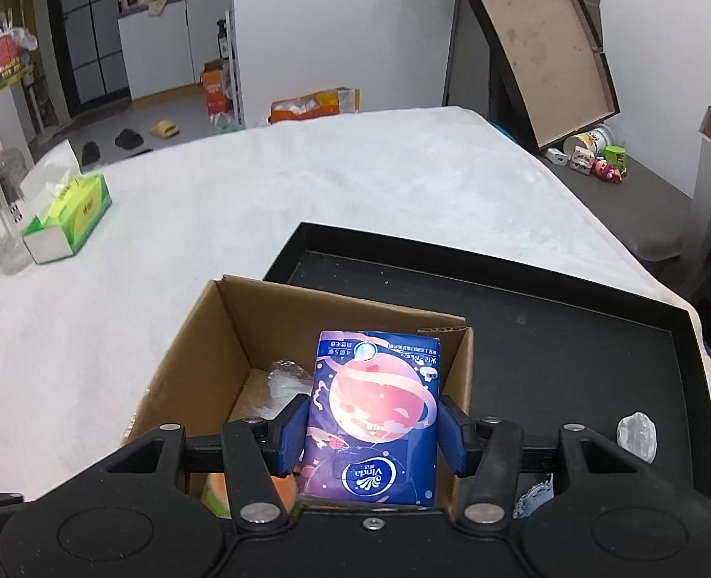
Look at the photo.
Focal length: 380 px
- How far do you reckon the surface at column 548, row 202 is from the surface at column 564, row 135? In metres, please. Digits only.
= 0.327
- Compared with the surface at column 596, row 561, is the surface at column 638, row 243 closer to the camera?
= No.
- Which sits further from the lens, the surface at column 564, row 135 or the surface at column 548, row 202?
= surface at column 564, row 135
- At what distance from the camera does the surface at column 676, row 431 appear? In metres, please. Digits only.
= 0.231
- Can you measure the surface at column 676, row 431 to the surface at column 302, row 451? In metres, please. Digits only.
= 0.331
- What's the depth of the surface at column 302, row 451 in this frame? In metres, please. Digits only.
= 0.117
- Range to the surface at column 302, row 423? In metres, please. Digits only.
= 0.119
